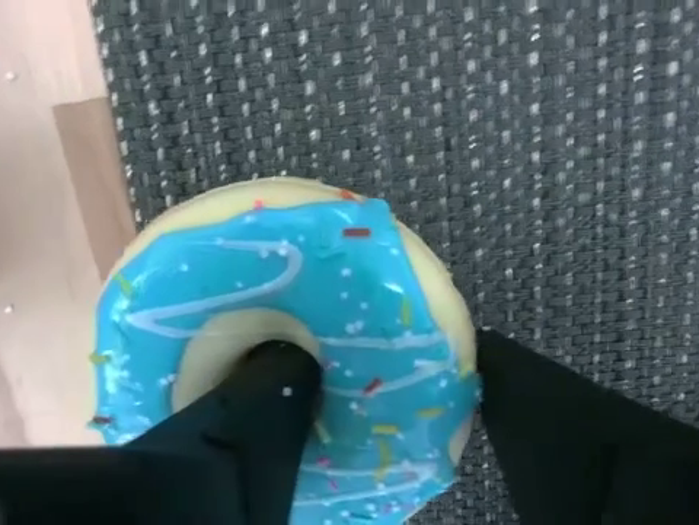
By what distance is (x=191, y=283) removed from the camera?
8.1 centimetres

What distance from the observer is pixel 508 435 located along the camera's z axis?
0.284 ft

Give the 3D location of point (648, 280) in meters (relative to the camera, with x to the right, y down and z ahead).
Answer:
(0.067, 0.004, 0.105)

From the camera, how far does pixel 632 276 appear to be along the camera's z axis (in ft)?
0.343

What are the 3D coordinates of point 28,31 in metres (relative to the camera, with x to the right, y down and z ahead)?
(-0.066, -0.047, 0.096)

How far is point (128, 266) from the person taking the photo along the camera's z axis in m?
0.083

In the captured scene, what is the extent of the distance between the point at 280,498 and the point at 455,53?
8.9 centimetres

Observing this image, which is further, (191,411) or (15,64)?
(15,64)

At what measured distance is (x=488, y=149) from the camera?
0.325 ft

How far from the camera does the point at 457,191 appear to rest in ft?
0.332

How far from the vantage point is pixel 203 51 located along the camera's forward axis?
0.314ft

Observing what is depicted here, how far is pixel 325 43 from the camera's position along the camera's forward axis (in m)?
0.095

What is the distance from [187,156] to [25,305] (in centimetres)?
5.3

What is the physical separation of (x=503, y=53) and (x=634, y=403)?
0.069 meters

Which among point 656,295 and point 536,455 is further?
point 656,295

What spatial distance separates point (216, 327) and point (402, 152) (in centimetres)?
5.2

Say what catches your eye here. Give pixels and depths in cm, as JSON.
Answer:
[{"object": "cyan donut", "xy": [367, 314], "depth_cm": 8.0}]
